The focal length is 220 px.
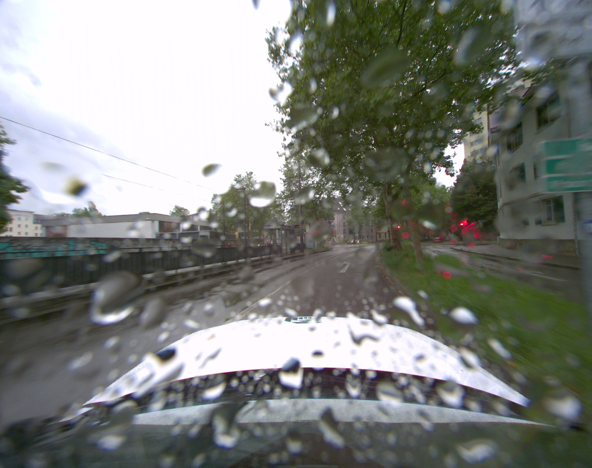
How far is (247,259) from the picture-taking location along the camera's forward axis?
44.0 ft

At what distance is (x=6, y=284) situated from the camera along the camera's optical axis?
4291mm

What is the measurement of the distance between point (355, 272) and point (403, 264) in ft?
5.61

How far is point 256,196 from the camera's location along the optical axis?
47.9 metres

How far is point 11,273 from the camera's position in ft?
14.3

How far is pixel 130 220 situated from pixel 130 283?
24013 mm

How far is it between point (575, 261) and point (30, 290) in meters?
18.4

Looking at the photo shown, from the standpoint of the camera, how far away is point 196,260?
9432mm

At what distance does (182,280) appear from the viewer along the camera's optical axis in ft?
25.5

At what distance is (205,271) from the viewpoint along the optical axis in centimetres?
947

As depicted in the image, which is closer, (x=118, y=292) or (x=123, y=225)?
(x=118, y=292)

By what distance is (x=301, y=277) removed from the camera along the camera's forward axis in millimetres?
7754

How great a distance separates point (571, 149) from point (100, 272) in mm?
9324

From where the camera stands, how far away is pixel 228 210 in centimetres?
4724

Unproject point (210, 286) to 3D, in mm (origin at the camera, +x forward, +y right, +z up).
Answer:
(10116, -4111, -2418)

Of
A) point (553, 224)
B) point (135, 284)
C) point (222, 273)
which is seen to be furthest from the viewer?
point (553, 224)

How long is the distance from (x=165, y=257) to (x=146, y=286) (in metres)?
1.74

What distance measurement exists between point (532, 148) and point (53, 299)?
8.71m

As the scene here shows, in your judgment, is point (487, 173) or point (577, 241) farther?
point (577, 241)

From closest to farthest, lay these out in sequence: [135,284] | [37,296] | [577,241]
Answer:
1. [37,296]
2. [135,284]
3. [577,241]

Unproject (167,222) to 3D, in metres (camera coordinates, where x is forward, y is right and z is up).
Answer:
(27.00, -16.18, 1.23)

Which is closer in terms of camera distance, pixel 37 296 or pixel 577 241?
pixel 37 296

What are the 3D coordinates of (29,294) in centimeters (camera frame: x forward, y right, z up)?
(452, -552, -125)
